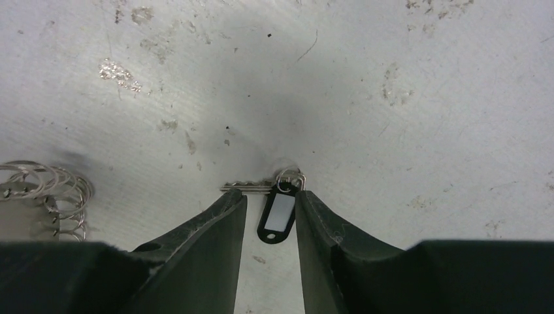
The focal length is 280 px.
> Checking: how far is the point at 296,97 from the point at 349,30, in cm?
4.4 cm
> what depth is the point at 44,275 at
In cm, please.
3.1 cm
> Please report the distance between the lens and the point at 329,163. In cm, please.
18.0 cm
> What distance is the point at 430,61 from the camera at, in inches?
6.3 in
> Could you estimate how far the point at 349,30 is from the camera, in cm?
14.9 cm
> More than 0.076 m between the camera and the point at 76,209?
yep
